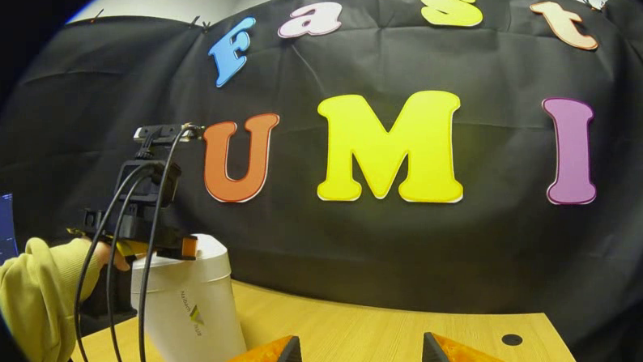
Depth of the surface at (383, 77) from the viewer in millimetres?
It's about 615 mm away.
Compute the norm of the vector from the surface at (572, 192) to the surface at (383, 77). Measure in millimetres.
Around 572 mm, point to point.
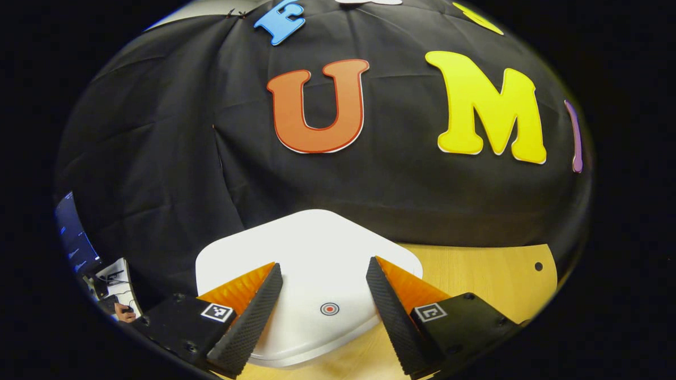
Depth of the surface at (233, 105) from the viewer in millimetres?
It's about 480 mm away.
Compute the norm of the vector from the surface at (233, 105) to the surface at (384, 146). Measure in millimetres.
Around 518 mm, point to point.
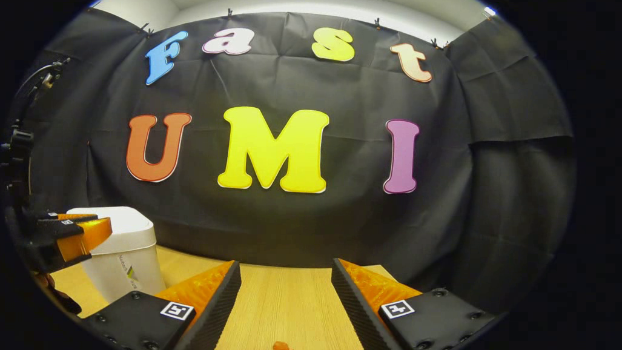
Depth of the surface at (285, 60) from the viewer in millimetres?
It's about 619 mm away.
Compute the norm of the vector from the surface at (410, 135) to the surface at (252, 179). Measure in millimetres.
Around 608 mm, point to point.
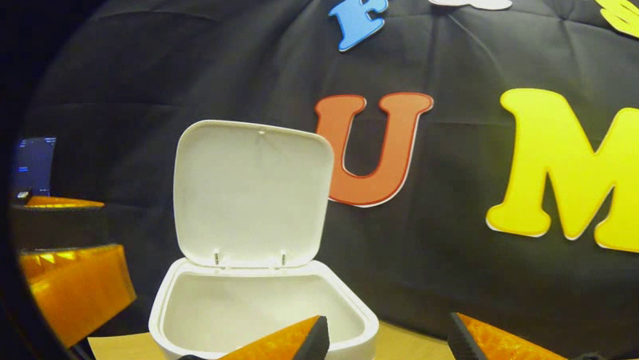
Depth of the surface at (561, 227) from the viewer in millimetres?
It's about 275 mm away.
Compute the norm of the vector from the surface at (248, 352) to the surface at (559, 275). Measure in millimetres.
Around 486 mm, point to point.
